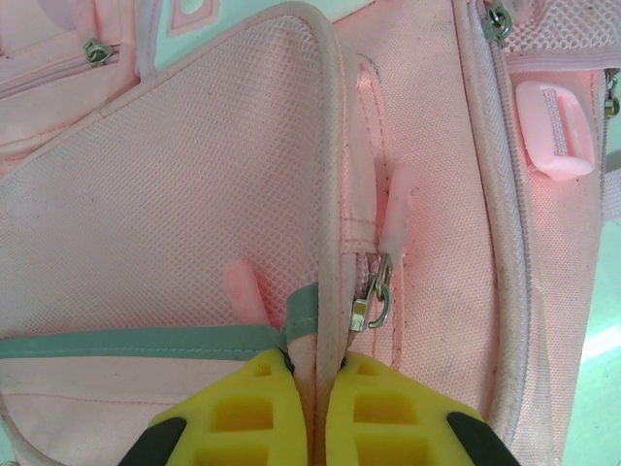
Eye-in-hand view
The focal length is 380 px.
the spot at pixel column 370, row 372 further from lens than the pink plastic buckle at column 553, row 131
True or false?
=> False
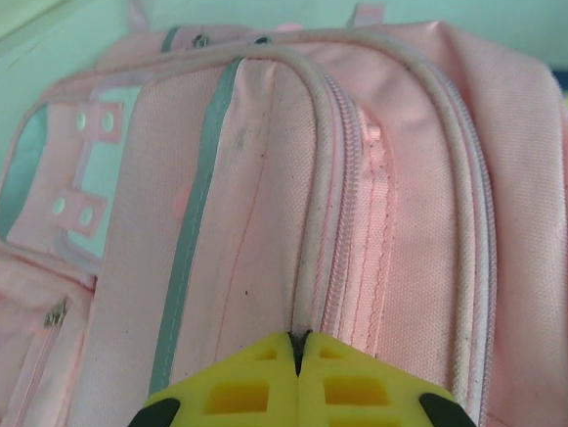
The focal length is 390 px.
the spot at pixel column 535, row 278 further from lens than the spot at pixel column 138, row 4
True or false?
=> False
